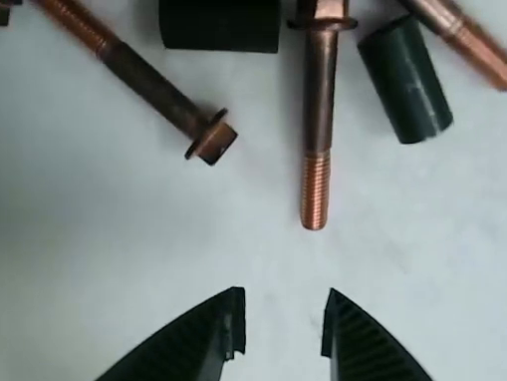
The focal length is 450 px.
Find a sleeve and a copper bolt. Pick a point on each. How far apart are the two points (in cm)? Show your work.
Sleeve: at (404, 81), depth ≈ 13.6 cm
Copper bolt: at (318, 120), depth ≈ 14.2 cm
Gap in the image plane ≈ 2.7 cm
Depth gap = 14.2 - 13.6 = 0.6 cm
Straight-line distance = √(gap in the image plane² + depth gap²) = √(2.7² + 0.6²) = 2.8 cm
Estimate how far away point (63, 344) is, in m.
0.195
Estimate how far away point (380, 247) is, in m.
0.171
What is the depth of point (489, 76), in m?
0.141
